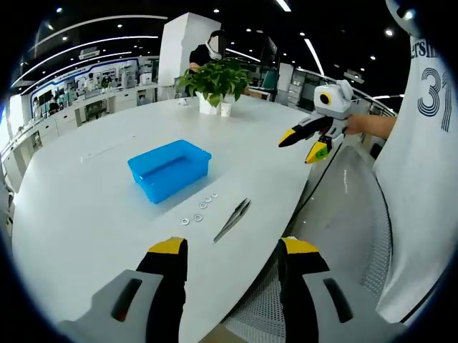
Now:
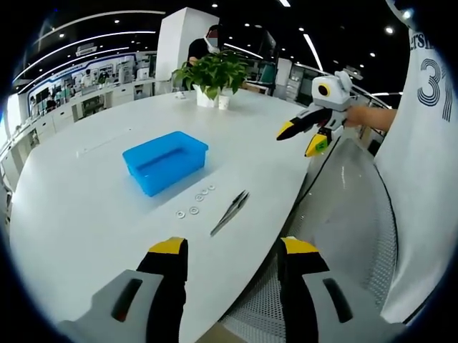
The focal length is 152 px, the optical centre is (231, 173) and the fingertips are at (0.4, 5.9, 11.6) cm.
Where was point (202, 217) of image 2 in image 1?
[206, 224]
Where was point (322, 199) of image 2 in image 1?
[322, 205]
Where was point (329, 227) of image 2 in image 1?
[329, 232]
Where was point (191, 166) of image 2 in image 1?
[194, 174]
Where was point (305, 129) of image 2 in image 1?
[307, 137]
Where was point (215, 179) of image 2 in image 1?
[218, 187]
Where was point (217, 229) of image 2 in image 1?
[220, 235]
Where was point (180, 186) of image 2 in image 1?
[184, 193]
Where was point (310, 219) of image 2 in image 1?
[310, 225]
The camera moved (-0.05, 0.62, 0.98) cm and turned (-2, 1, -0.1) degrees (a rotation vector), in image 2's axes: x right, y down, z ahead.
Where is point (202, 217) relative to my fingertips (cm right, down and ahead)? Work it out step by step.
In image 1: (206, 224)
Lens distortion: small
Without the rotation = (206, 224) rotated by (2, -1, 0.1) degrees = (203, 218)
Parallax in x = 203 - 202 = 1 px, too small to triangulate
Depth by eye: about 24.5 cm
Right of the camera: about -4.9 cm
Down from the camera: about 7.5 cm
From the fingertips = (right, down, depth) - fingertips = (-4.9, 7.5, 24.5) - (0.4, 5.9, 11.6) = (-5.3, 1.6, 12.9) cm
Would closing now pinch that exact spot? no
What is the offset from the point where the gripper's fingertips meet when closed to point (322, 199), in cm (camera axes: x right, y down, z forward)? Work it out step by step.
In image 1: (322, 205)
Lens distortion: too large to triangulate
Depth by eye: about 27.9 cm
Right of the camera: about 19.3 cm
Down from the camera: about 5.5 cm
From the fingertips = (right, down, depth) - fingertips = (19.3, 5.5, 27.9) - (0.4, 5.9, 11.6) = (18.9, -0.4, 16.3) cm
Would closing now pinch that exact spot? no
